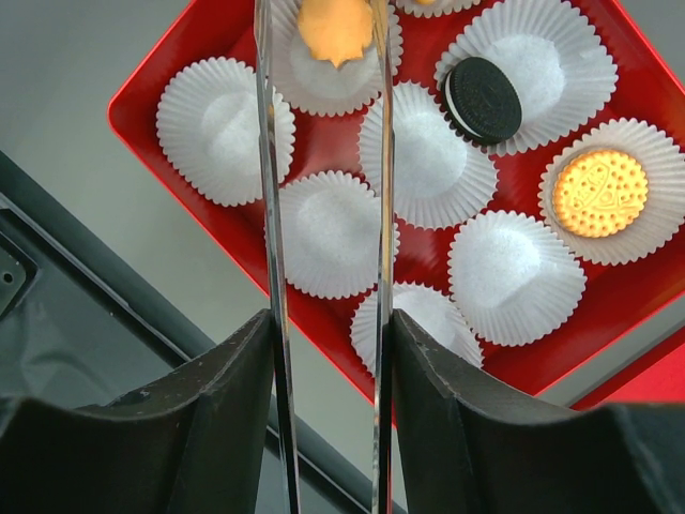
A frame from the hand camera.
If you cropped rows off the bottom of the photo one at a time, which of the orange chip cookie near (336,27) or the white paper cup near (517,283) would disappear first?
The white paper cup

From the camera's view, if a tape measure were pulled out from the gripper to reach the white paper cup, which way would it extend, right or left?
Right

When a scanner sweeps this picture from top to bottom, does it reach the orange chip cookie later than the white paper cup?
No

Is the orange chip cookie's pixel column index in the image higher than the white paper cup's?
No

